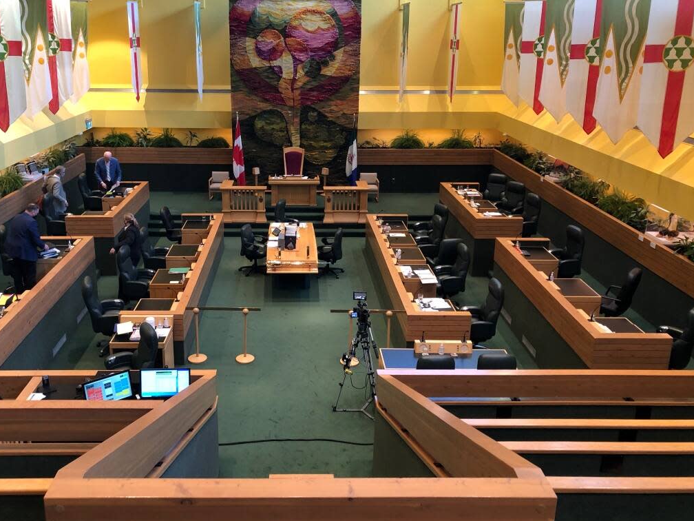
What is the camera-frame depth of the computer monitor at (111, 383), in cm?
498.4
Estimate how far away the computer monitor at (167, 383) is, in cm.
495.7
